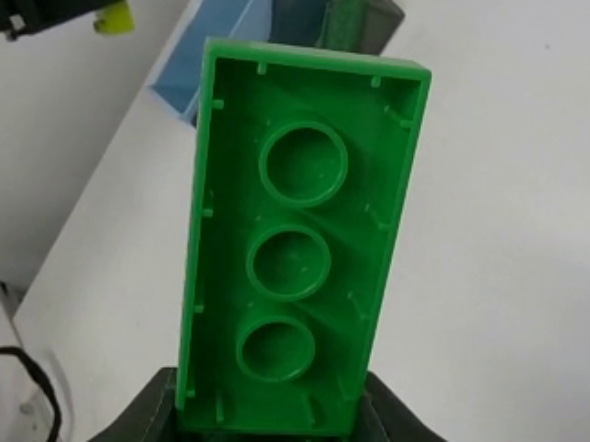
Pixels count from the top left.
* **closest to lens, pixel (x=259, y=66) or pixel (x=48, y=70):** pixel (x=259, y=66)
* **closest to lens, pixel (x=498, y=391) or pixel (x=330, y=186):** pixel (x=330, y=186)
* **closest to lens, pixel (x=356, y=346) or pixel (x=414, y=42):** pixel (x=356, y=346)
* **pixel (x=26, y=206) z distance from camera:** 90.1 centimetres
